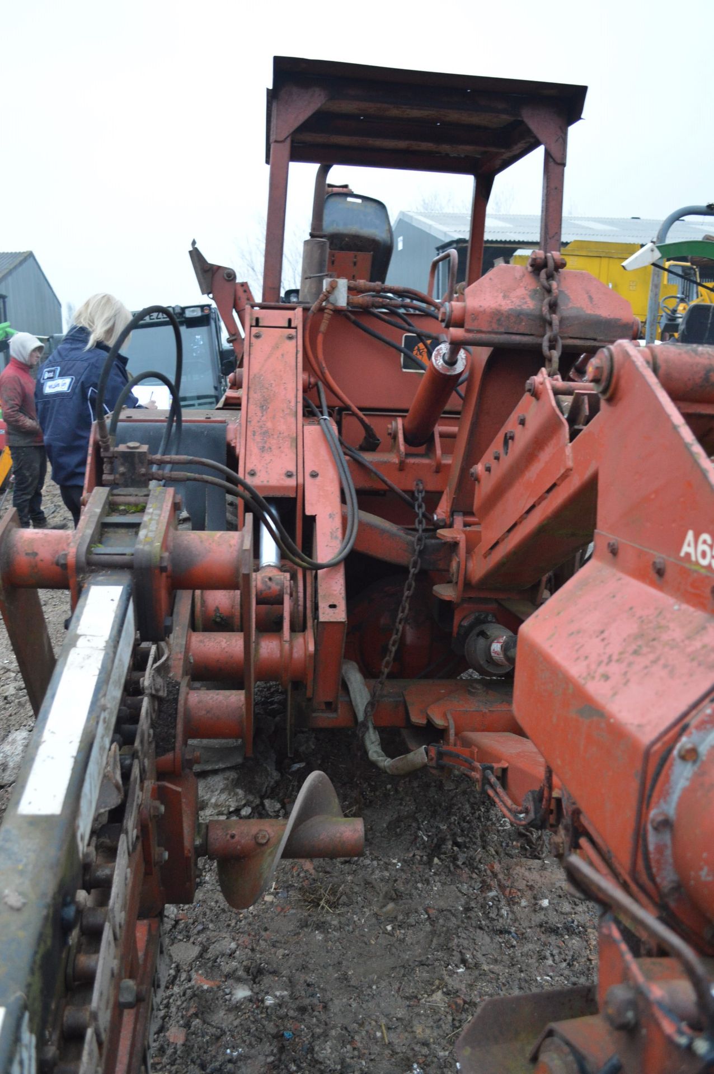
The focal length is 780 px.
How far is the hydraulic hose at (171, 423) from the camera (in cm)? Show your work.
Edges: (151, 370), (151, 453)
Real span ≈ 24.8 cm
Apparent span = 453 - 370 = 83 px
Distance = focal length · real span / apparent span = 780 · 24.8 / 83 = 233.1 cm
